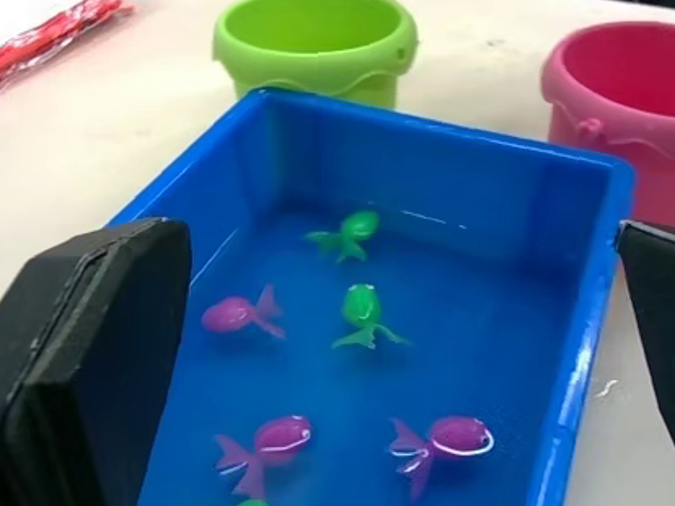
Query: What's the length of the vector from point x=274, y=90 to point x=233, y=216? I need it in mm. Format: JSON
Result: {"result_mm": 68}
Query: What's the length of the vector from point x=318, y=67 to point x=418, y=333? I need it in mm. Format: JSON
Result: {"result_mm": 143}
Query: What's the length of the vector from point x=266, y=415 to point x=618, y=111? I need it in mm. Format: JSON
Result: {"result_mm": 205}
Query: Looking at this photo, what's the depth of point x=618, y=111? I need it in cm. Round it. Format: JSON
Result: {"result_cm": 29}
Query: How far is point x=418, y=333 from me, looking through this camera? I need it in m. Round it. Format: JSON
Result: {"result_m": 0.29}
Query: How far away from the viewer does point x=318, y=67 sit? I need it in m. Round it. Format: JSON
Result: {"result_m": 0.33}
